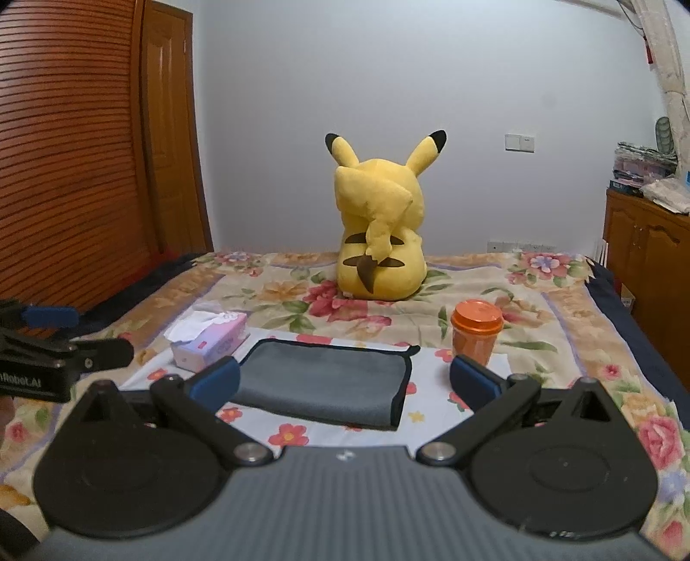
**Question:** Pixel (329,75) or pixel (107,452), farther from camera?
A: pixel (107,452)
B: pixel (329,75)
**Answer:** B

**Question:** I want to know how far pixel (320,484) is from the camera.
A: 4.7 cm
B: 2.4 cm
**Answer:** A

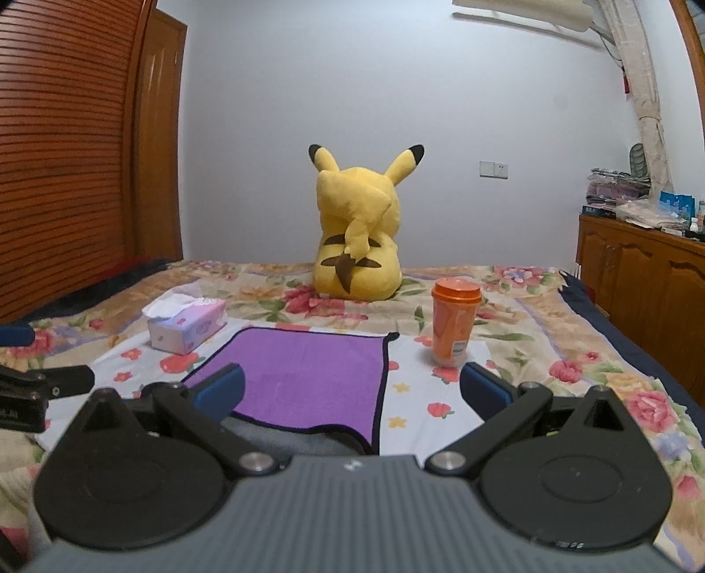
**Question:** Pixel (226,390) or pixel (205,108), farther from camera?
A: pixel (226,390)
B: pixel (205,108)
**Answer:** B

**Question:** I want to know how far pixel (306,124) is from the camera.
A: 169.8 cm
B: 109.2 cm
C: 70.2 cm
D: 45.2 cm
**Answer:** A

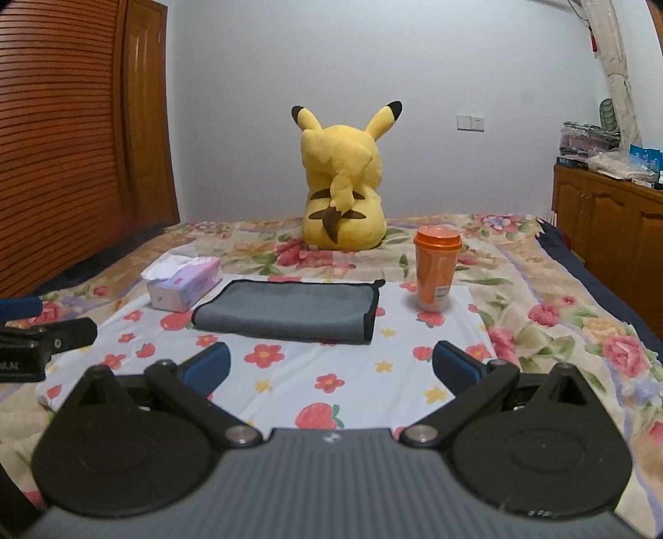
**Question:** Pixel (429,338) or pixel (239,40), farther from camera?
A: pixel (429,338)
B: pixel (239,40)
**Answer:** B

**Question:** I want to know how far pixel (507,42) is from the camera.
A: 60.1 cm
B: 123.6 cm
**Answer:** B

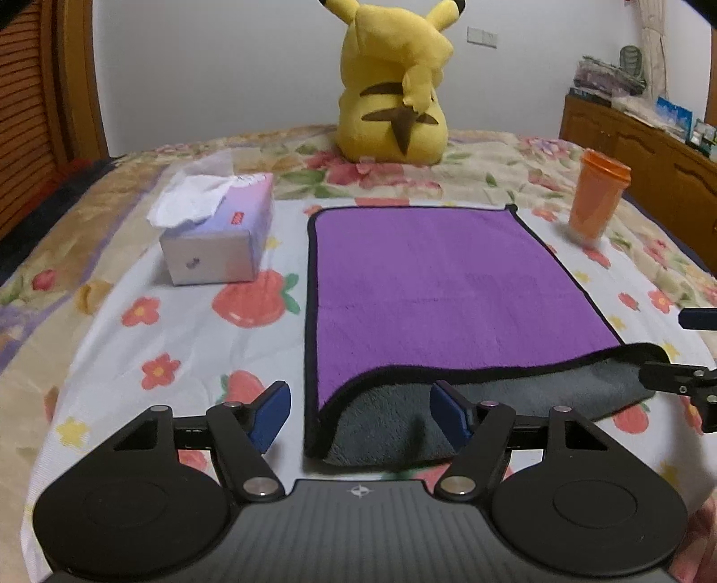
**Question:** Pixel (169,72) or pixel (597,275), farther from camera?
A: pixel (169,72)
B: pixel (597,275)
**Answer:** A

**Question:** I want to know how far pixel (585,85) is from the camera.
A: 253.5 cm
B: 120.9 cm
**Answer:** B

